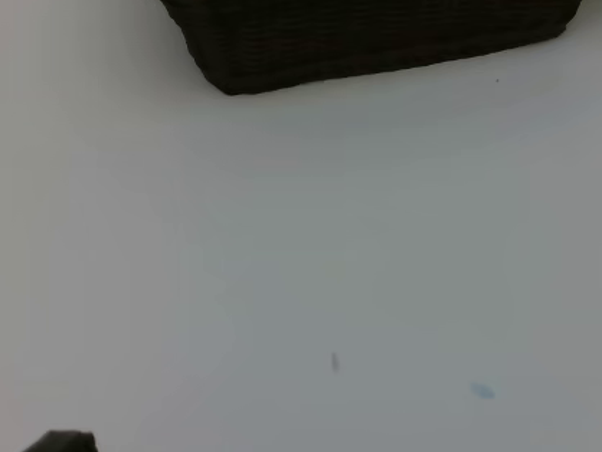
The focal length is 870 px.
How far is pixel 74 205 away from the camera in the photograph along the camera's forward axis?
0.48 metres

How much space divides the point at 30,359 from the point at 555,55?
35.5 cm

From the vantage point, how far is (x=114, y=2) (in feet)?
1.93

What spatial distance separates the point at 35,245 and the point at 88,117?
0.09m

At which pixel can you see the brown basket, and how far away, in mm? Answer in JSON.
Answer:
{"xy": [375, 13], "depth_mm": 491}

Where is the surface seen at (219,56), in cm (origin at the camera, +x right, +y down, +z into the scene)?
(-4.5, -9.5, 49.6)

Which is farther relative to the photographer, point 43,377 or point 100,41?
point 100,41

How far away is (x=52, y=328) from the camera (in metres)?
0.43

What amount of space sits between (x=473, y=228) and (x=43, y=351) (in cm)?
22.5

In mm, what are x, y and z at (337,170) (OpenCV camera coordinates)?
(21, -31, 491)

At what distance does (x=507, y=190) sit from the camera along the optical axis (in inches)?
18.79

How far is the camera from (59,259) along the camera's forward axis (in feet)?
1.51

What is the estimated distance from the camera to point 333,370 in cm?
41.1

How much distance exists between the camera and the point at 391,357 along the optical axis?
41.3 centimetres

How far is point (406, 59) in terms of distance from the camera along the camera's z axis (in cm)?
53.3

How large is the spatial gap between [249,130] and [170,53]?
8.4 cm

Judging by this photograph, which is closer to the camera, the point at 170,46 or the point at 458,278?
the point at 458,278
